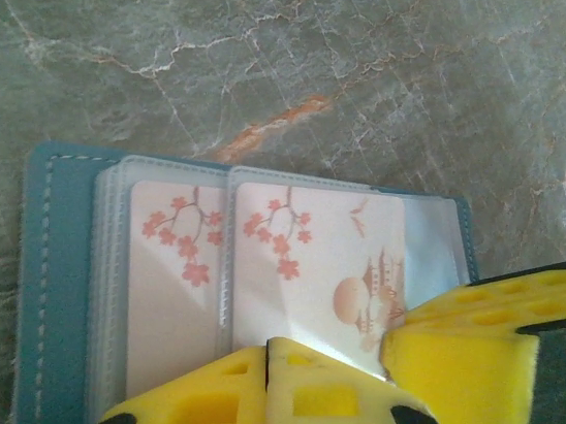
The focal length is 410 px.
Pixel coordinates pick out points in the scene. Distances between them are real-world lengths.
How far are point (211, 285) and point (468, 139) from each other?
158mm

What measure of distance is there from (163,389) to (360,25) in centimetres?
15.0

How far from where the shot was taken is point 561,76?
0.29 metres

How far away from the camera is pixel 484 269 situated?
0.19m

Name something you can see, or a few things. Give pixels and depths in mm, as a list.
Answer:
- teal-blue cover [46, 273]: 79 mm

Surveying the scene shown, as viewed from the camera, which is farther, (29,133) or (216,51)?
(216,51)

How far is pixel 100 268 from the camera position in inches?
3.29

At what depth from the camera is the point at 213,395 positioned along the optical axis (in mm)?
71

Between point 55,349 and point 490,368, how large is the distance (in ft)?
0.31

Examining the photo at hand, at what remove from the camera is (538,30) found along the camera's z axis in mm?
282

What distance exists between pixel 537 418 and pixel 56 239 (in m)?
0.11

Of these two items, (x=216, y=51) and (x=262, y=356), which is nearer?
(x=262, y=356)

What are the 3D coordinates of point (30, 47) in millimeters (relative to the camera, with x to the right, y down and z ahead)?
(-57, -37, 88)

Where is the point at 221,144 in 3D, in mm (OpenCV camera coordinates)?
(-17, -19, 114)

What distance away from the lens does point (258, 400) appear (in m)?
0.07

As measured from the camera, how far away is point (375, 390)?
0.221ft

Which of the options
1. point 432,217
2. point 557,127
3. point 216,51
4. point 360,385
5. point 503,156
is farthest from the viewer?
point 557,127

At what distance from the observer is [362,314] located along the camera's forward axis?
0.11 meters
